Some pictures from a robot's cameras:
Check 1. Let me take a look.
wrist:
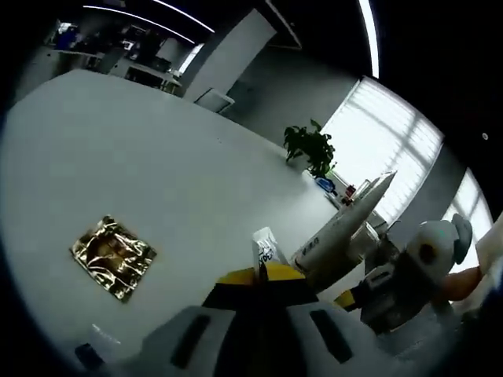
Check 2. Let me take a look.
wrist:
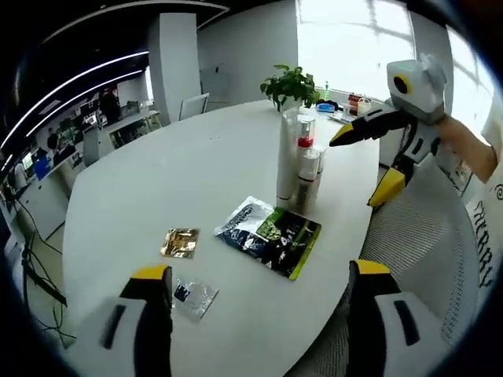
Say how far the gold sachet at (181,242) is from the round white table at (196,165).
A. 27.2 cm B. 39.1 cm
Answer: A
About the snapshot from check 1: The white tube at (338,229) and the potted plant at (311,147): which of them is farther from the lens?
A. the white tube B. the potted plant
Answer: B
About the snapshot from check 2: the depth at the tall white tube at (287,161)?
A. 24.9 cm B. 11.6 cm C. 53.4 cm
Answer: A
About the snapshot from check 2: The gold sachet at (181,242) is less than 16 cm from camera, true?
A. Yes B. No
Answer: B
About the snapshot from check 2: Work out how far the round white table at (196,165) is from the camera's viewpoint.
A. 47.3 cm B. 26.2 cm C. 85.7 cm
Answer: A
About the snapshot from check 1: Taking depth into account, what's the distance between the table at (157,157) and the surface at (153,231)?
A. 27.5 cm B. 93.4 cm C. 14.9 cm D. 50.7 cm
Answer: C
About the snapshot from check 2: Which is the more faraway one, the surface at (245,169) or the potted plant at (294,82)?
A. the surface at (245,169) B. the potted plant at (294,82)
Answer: B
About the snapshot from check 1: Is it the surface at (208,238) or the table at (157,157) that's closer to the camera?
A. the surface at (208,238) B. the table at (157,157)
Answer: A
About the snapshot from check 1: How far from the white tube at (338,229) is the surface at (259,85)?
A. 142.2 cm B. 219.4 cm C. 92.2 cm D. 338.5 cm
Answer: D
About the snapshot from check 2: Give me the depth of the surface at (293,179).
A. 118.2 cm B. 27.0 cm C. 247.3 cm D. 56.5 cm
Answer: B
